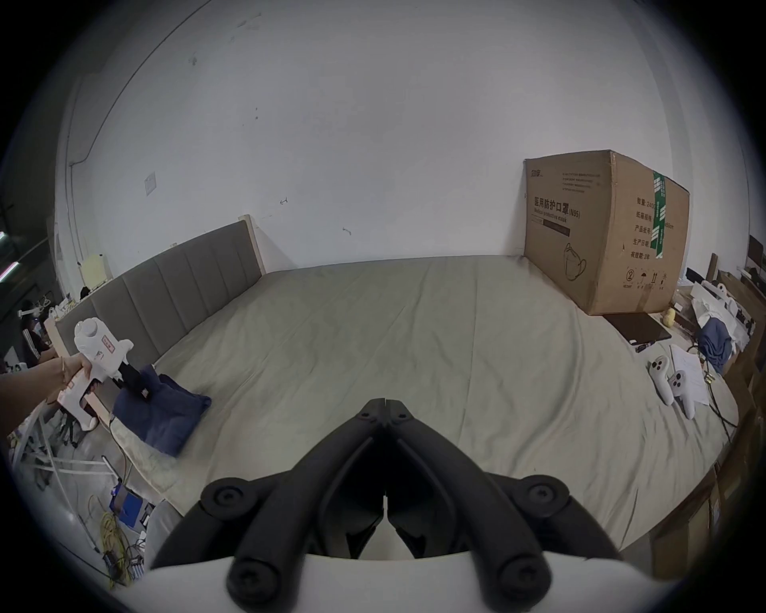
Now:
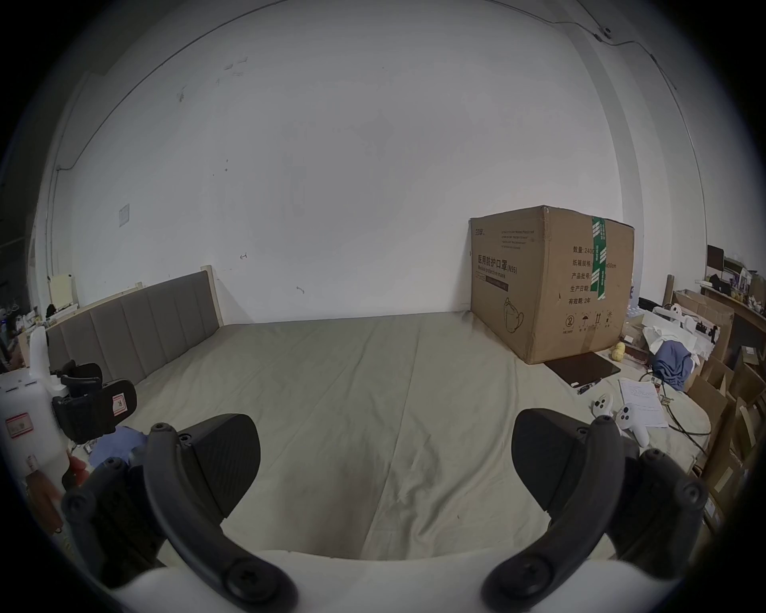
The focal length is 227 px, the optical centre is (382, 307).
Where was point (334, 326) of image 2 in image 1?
[384, 267]
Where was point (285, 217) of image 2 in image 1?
[326, 157]
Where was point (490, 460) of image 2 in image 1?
[563, 409]
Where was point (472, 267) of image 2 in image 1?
[528, 210]
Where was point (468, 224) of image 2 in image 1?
[523, 165]
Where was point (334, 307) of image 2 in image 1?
[383, 248]
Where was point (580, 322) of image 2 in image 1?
[639, 279]
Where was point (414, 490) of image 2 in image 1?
[492, 439]
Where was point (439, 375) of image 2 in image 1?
[504, 317]
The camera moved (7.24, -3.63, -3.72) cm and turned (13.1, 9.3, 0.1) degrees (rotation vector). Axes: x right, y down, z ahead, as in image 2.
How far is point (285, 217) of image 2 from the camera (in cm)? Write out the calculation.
Same point in image 1: (326, 157)
Lens distortion: too large to triangulate
Estimated depth ≈ 106.8 cm
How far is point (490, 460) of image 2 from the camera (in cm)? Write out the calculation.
Same point in image 1: (563, 409)
Lens distortion: too large to triangulate
Estimated depth ≈ 32.9 cm
